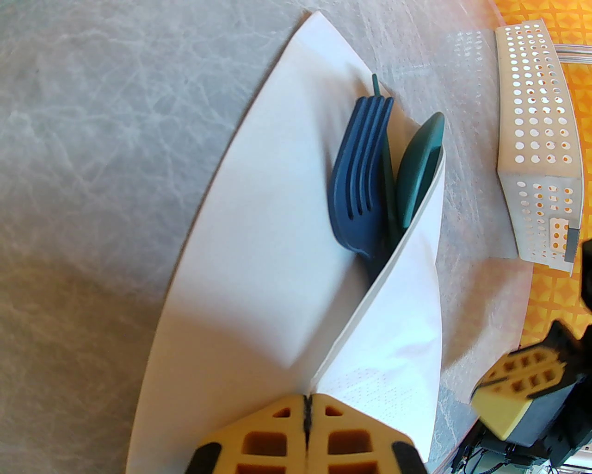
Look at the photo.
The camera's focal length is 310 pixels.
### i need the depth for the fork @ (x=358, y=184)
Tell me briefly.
Somewhere near 3.6 in.

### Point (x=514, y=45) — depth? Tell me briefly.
8.9 in from the camera.

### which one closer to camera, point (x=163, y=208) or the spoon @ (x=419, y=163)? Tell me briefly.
Point (x=163, y=208) is closer.

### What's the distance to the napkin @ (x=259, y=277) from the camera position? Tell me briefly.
Its depth is about 3.1 in.

